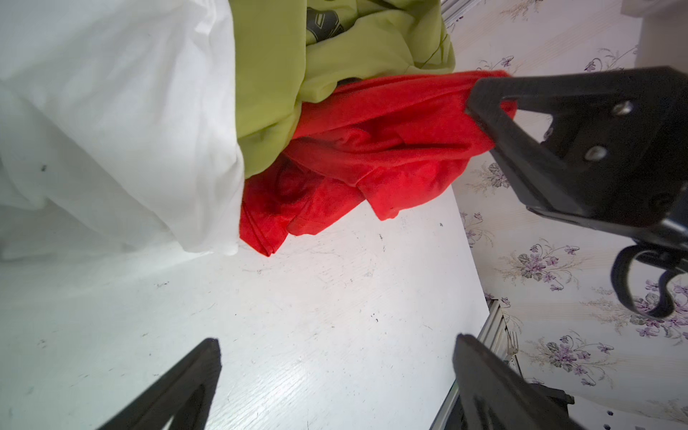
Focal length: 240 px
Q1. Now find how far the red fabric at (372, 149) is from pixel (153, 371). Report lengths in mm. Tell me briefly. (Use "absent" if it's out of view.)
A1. About 205 mm, straight-line.

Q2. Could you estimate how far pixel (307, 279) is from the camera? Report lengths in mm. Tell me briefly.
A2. Roughly 270 mm.

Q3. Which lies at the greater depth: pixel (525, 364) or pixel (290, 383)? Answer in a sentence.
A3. Pixel (525, 364) is farther.

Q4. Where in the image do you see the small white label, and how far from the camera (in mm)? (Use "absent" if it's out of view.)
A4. absent

